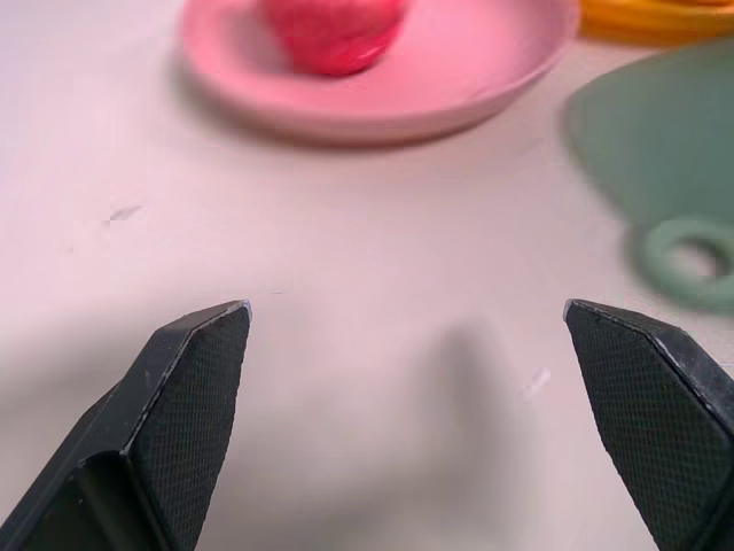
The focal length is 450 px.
| estimated depth of the spot at column 567, row 38 | 8.0 in. |
| measured depth of the spot at column 393, row 163 | 7.3 in. |
| deeper object, the spot at column 387, row 61 vs the spot at column 434, row 378 | The spot at column 387, row 61. |
| sensor-to-spot at column 498, row 401 distance | 4.8 in. |
